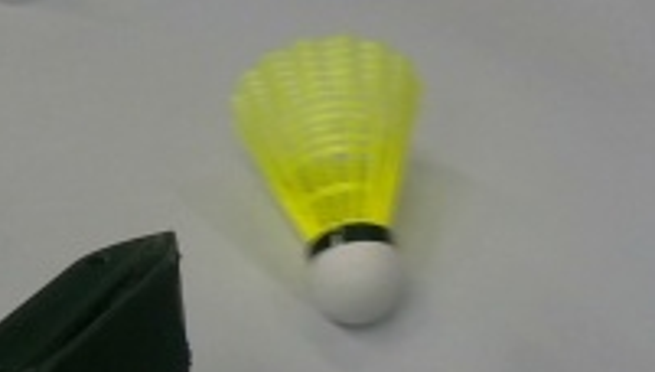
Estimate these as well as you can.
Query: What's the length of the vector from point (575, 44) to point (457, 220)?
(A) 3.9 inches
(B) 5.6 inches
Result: (B)
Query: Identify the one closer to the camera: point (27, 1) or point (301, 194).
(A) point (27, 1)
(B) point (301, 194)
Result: (B)
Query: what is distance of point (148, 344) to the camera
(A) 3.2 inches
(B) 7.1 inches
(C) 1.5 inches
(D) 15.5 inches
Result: (A)
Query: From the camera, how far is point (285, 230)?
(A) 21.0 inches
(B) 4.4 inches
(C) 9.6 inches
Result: (C)
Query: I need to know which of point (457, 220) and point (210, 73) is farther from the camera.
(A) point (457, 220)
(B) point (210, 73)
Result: (B)
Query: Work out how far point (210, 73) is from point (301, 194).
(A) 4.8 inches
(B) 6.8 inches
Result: (A)
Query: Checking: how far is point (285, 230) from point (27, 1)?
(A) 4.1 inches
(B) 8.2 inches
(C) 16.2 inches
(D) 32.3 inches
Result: (B)
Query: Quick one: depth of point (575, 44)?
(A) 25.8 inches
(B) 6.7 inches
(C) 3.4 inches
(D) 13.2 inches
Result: (D)
